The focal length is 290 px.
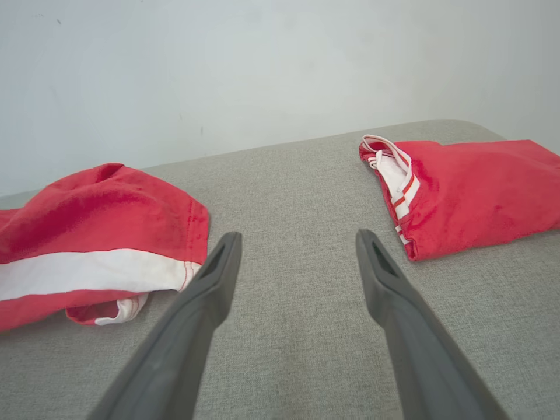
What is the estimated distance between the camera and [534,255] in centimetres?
19.4

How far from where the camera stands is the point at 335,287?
209mm

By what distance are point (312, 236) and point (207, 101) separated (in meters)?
0.481

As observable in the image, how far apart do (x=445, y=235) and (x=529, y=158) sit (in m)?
0.153

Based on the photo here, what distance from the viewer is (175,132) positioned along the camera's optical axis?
662 millimetres

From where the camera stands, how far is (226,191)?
35.3 centimetres

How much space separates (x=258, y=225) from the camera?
0.932ft

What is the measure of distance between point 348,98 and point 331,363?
0.566 meters

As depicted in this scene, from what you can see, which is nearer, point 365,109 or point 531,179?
point 531,179

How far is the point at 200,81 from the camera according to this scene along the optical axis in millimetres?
608

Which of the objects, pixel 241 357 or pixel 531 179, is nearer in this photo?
pixel 241 357

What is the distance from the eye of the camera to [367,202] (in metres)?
0.281

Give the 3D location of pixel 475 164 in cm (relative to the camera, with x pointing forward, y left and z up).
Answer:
(25.5, -18.5, 4.4)

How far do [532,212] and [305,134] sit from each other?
0.501 m

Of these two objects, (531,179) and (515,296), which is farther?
(531,179)

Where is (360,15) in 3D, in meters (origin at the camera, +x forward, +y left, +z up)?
(0.538, -0.149, 0.362)

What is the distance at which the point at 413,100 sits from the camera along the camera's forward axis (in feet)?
1.996

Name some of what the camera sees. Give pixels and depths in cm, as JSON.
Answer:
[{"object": "garment", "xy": [81, 216], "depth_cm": 25.8}]
